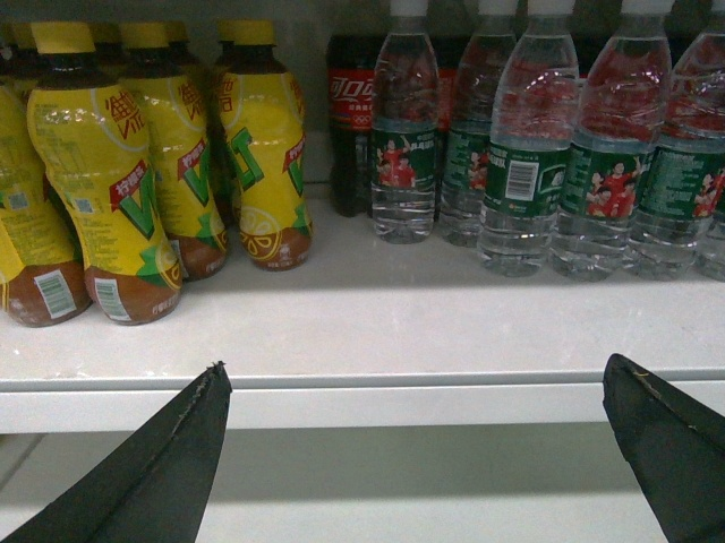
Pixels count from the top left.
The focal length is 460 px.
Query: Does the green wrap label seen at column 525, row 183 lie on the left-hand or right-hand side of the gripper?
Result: right
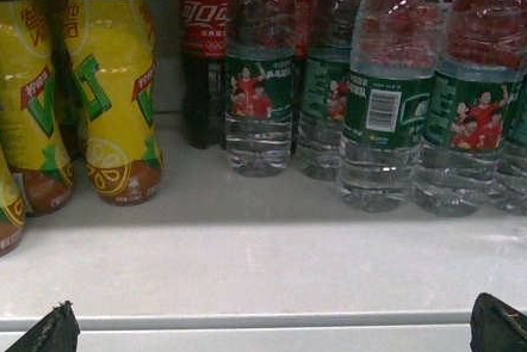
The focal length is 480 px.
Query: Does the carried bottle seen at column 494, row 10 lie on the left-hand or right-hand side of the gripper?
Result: right
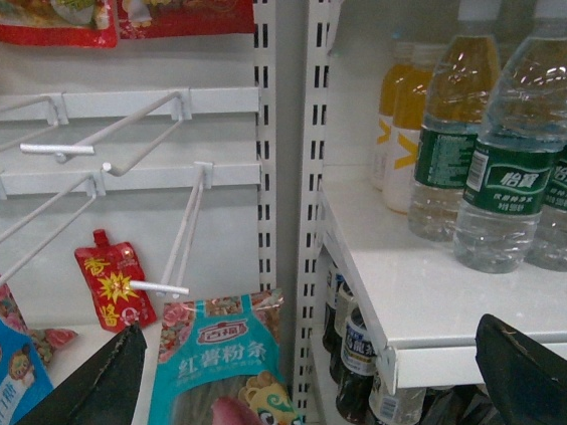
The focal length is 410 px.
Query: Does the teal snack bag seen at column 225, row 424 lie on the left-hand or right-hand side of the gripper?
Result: left
